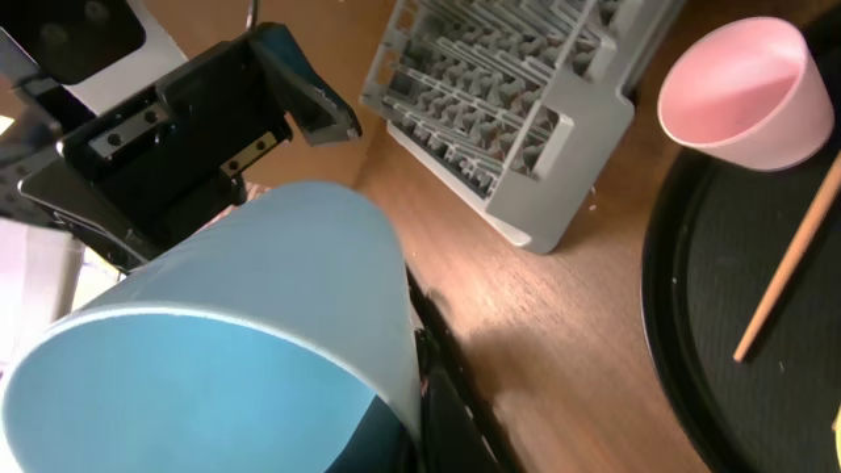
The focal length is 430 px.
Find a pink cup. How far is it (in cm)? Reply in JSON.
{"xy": [743, 105], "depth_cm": 28.5}
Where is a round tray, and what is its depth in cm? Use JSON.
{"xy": [754, 407], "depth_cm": 27.2}
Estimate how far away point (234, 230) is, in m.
0.096
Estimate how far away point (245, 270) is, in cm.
7.9
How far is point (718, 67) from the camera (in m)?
0.273
